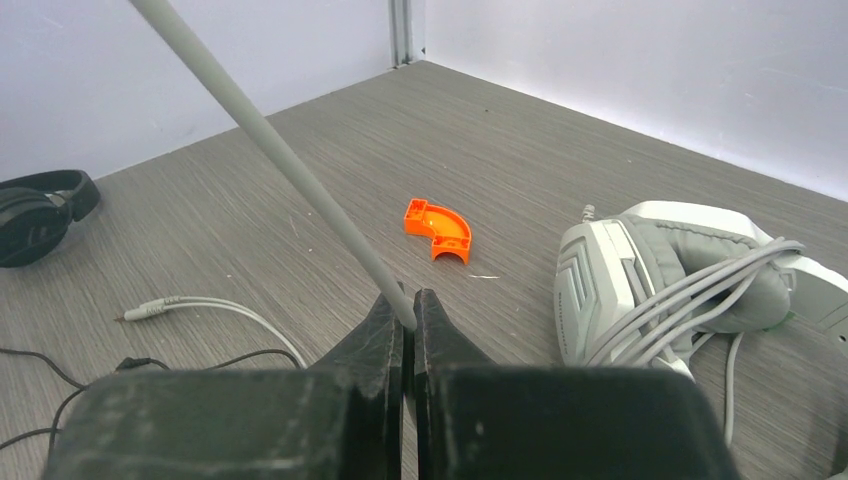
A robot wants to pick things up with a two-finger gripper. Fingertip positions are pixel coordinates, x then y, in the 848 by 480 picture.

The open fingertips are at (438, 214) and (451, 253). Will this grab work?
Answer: No

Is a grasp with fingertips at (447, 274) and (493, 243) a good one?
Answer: No

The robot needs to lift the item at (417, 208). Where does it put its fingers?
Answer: [[401, 216], [482, 249]]

